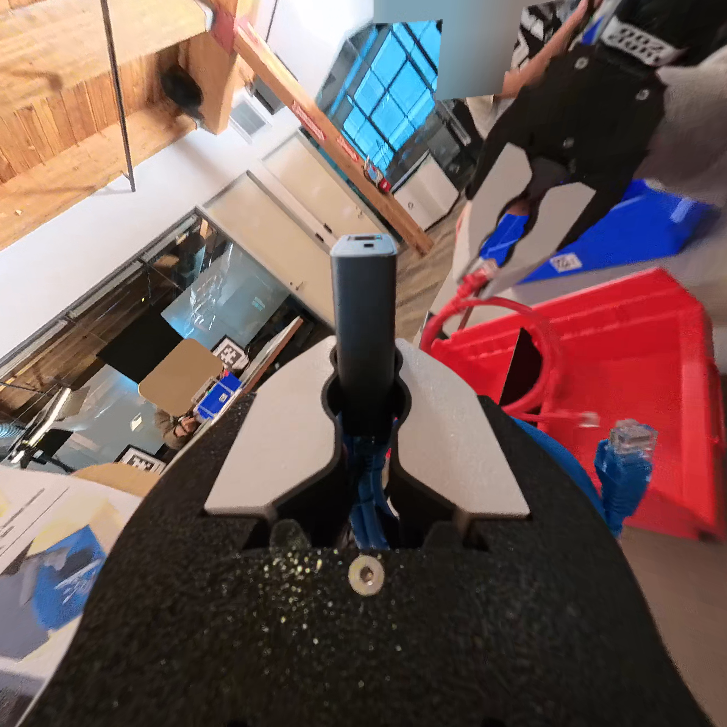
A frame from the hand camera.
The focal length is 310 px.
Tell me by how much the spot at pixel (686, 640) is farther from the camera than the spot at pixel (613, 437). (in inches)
3.6 inches.
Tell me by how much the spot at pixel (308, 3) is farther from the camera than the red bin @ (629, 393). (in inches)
128.6 inches.
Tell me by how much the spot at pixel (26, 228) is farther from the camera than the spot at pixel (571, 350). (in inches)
96.3 inches.
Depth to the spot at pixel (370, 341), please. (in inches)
3.4 inches.
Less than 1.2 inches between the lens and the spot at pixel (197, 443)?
No.
